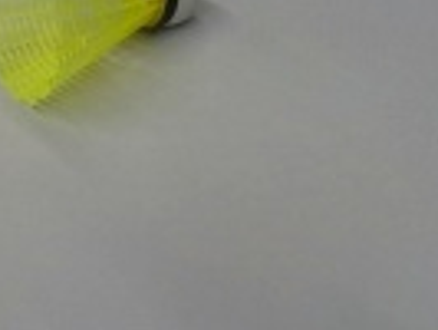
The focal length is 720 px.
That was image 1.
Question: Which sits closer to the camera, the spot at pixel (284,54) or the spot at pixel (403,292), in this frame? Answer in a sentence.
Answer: That would be the spot at pixel (403,292).

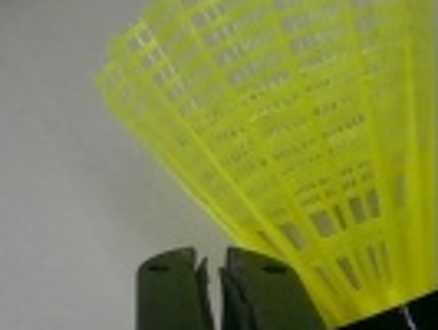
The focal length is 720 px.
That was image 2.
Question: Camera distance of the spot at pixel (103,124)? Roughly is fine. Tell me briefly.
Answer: 17 centimetres, roughly.

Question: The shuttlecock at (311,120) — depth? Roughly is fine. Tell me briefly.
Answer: Roughly 10 centimetres.

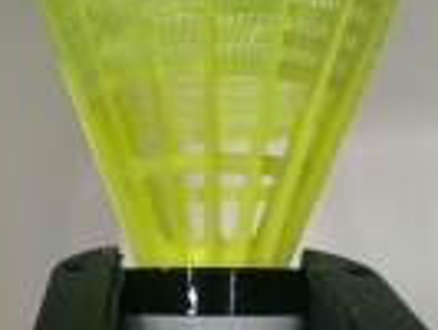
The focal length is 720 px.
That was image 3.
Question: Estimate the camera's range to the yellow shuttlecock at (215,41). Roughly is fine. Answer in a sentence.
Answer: It's 9 centimetres away.

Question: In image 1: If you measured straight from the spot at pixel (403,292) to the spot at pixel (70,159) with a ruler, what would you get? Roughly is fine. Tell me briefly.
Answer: Around 11 centimetres.

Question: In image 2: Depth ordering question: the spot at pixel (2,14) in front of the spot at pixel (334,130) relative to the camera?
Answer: no

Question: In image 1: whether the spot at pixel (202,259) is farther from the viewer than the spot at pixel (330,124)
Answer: no

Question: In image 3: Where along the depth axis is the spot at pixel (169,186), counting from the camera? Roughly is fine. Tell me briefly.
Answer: Roughly 9 centimetres.

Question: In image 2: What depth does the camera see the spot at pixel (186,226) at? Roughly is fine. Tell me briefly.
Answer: Looks like 15 centimetres.

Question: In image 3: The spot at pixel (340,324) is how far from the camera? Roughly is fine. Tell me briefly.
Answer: Depth: 8 centimetres.

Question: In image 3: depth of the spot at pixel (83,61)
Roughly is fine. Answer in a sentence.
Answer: Its depth is about 9 centimetres.

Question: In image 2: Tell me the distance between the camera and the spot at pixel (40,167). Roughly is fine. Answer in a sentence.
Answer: Its depth is about 16 centimetres.

